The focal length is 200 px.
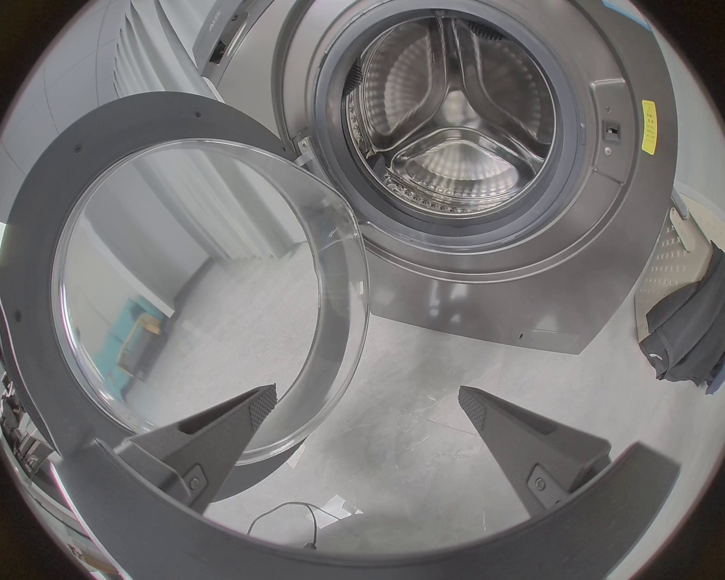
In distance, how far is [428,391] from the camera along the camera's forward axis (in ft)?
1.430

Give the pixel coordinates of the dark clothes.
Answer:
[688,324]

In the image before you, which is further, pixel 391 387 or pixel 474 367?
pixel 391 387

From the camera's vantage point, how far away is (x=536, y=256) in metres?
0.208

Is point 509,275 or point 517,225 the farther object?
point 509,275

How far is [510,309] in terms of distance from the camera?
1.000ft

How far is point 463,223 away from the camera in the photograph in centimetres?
28.9

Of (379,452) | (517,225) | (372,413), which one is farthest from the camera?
(372,413)

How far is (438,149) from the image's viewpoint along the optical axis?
40.3 centimetres

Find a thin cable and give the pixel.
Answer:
(315,523)

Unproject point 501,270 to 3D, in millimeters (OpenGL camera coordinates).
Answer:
(209, 28, -261)

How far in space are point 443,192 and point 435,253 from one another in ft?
0.887

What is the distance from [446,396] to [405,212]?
1.364ft

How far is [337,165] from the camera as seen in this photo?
0.258m

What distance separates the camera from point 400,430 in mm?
399

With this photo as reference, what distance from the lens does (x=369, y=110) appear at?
0.409 meters

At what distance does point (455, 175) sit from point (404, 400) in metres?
0.576

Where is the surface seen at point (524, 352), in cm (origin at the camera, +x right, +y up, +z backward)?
(38.8, -15.1, -37.8)

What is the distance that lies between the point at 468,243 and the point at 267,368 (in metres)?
0.809
